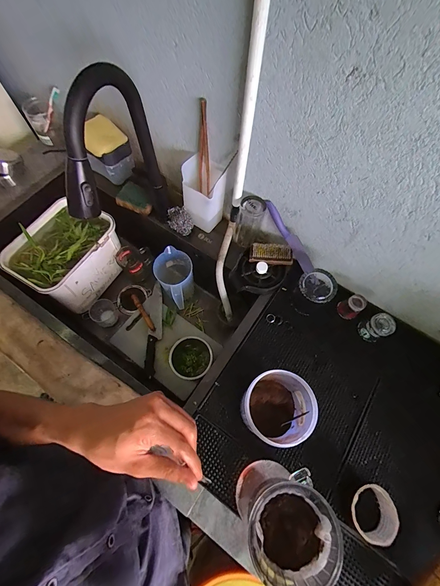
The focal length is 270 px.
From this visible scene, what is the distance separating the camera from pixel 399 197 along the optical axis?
45.0 centimetres

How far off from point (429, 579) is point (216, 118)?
0.891 meters

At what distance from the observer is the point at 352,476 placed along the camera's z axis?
1.743 ft

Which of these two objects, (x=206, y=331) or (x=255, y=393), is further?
(x=206, y=331)

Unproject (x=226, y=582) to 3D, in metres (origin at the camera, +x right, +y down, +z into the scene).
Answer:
(0.014, 0.617, 0.582)

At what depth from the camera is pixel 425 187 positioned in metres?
0.415

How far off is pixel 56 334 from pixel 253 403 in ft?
1.542

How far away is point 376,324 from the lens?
2.000ft

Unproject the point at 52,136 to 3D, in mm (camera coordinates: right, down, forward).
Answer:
(-567, -532, 928)

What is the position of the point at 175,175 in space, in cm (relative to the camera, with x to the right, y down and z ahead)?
(-12.5, -33.2, 77.2)

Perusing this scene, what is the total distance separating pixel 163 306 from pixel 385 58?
750 millimetres

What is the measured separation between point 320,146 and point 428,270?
1.025ft

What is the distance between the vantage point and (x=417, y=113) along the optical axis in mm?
352

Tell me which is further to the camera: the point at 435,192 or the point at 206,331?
the point at 206,331

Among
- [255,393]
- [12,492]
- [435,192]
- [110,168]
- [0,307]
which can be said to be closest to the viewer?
[12,492]

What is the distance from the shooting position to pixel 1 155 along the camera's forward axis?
0.763 metres

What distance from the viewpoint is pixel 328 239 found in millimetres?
613

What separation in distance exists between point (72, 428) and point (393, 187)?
1.857 ft

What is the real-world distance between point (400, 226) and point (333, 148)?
0.602 feet

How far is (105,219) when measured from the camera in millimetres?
776

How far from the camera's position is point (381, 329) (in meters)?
0.606

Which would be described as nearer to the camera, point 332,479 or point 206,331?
point 332,479

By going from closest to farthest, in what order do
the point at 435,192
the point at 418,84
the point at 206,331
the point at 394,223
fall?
1. the point at 418,84
2. the point at 435,192
3. the point at 394,223
4. the point at 206,331
